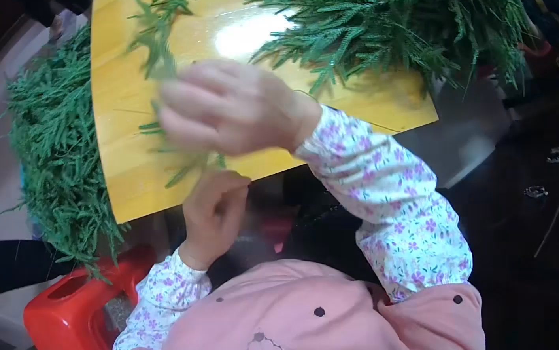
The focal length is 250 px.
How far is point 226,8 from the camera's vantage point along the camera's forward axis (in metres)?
0.35

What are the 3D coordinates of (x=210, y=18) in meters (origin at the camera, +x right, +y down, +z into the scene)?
(-0.110, -0.271, 0.344)

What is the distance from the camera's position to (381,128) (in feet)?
1.23

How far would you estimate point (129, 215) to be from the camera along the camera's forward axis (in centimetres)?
32.4

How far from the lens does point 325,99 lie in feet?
1.20

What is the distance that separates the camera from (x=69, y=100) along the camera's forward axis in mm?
401

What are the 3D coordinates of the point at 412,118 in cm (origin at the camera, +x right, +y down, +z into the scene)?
(23.9, -9.9, 38.1)

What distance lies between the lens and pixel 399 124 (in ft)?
1.24

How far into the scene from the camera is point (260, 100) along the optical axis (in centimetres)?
17.0

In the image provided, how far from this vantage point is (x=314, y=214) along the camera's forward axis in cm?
43.7

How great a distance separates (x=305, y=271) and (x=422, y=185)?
7.94 inches

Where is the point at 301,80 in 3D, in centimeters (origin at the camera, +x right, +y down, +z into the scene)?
(3.7, -14.9, 36.7)

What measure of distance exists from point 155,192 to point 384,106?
39.1cm

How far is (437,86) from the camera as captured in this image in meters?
0.91
